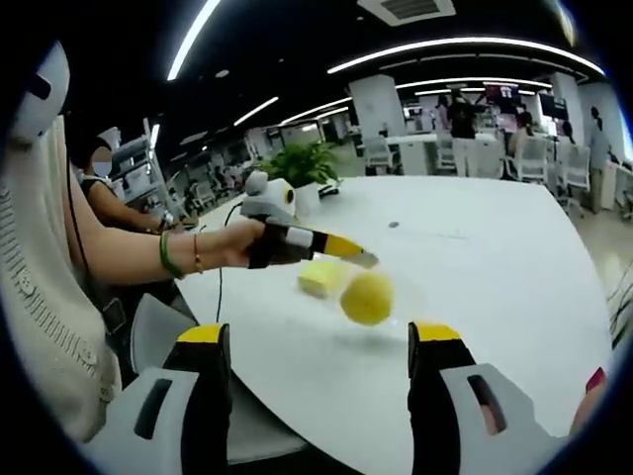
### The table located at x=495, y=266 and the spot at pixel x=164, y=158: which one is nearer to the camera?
table located at x=495, y=266

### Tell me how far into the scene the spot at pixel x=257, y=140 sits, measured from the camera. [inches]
197.5

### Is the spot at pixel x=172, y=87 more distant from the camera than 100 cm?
Yep.

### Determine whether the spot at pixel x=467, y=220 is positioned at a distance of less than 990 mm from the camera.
Yep.

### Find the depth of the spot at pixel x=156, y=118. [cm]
276.0

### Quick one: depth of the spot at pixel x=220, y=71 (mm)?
2449

